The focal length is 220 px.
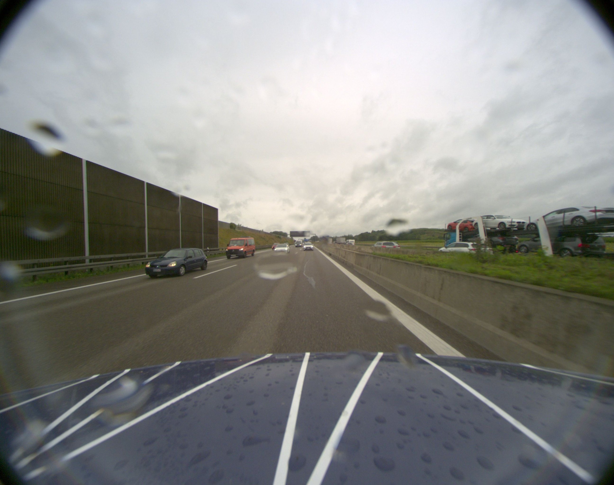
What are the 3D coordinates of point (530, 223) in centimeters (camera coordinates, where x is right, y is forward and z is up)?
(1744, 1691, 170)

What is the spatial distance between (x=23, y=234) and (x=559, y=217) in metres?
30.7

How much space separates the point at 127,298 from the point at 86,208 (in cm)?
1121

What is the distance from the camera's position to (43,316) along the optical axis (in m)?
5.55

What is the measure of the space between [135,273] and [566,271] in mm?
18873

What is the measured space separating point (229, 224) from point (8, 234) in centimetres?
5935

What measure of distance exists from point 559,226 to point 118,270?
29648 millimetres

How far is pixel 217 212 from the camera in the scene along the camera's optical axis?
108 feet

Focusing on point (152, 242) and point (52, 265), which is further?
point (152, 242)

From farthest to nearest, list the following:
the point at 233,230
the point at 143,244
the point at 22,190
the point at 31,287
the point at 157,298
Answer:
the point at 233,230, the point at 143,244, the point at 22,190, the point at 31,287, the point at 157,298

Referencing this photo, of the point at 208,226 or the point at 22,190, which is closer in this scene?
the point at 22,190

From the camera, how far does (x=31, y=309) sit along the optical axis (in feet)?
20.5

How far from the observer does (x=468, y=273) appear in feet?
15.2

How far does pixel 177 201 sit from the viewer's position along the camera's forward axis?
23.0 metres

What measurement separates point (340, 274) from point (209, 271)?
8.34 metres

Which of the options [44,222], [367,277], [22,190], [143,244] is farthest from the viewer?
[143,244]

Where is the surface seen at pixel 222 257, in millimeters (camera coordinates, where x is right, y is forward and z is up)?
(-10573, 26611, -1593)

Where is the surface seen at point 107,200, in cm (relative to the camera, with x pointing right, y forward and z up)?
(-1401, 1503, 307)

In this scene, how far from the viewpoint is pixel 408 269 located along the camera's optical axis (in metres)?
5.61

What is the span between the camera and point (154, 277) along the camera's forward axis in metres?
10.9

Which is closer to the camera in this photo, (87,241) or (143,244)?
(87,241)

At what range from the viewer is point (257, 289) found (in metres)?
7.86

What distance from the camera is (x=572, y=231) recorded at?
42.5ft
